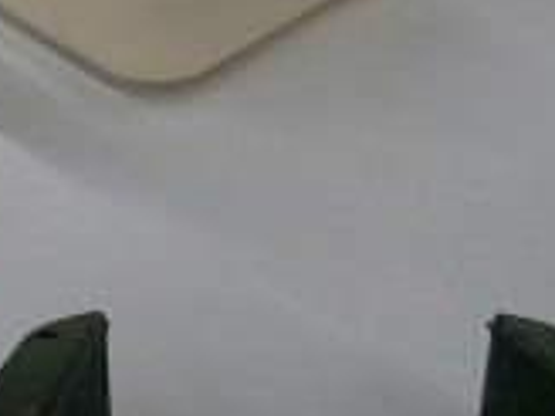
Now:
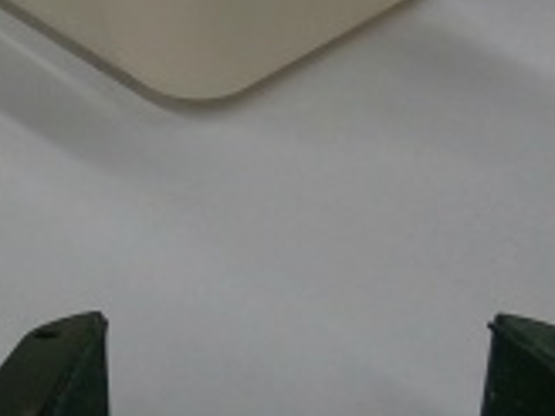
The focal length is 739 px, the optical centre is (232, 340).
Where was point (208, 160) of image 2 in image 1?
[171, 148]
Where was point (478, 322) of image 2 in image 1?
[475, 319]
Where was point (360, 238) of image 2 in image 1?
[338, 232]
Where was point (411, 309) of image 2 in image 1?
[395, 310]
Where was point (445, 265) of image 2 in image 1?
[431, 260]
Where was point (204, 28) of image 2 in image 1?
[163, 2]
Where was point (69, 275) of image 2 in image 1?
[19, 280]
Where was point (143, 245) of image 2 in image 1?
[101, 244]
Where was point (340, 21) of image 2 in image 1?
out of view
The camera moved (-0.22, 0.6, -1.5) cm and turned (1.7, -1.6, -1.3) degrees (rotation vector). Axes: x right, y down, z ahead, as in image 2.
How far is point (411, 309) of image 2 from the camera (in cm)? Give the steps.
Match in image 1: (395, 310)
Lens distortion: small
With the camera's turn undone = (395, 310) rotated by (-1.7, 1.6, 1.3) degrees = (417, 336)
Disparity in y = 336 - 309 = 27 px
Pixels from centre = 336 - 340 = -4 px
Depth = (focal length * move down - pixels from centre * move ahead) / disparity = (739 * 0.6 - (-4) * (-1.5)) / 27 = (443.4 - 6) / 27 = 437.4 / 27 = 16.2 cm
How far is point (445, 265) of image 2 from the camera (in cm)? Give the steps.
Match in image 1: (431, 260)
Lens distortion: small
With the camera's turn undone = (431, 260) rotated by (-1.7, 1.6, 1.3) degrees = (454, 286)
Disparity in y = 286 - 265 = 21 px
Pixels from centre = 286 - 340 = -54 px
Depth = (focal length * move down - pixels from centre * move ahead) / disparity = (739 * 0.6 - (-54) * (-1.5)) / 21 = (443.4 - 81) / 21 = 362.4 / 21 = 17.3 cm
